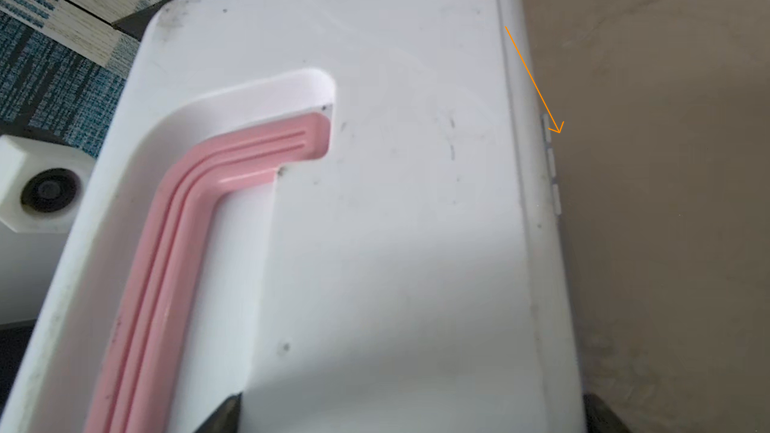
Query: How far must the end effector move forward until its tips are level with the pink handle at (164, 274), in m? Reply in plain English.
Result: Still 0.030 m.
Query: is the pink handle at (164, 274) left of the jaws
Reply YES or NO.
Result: YES
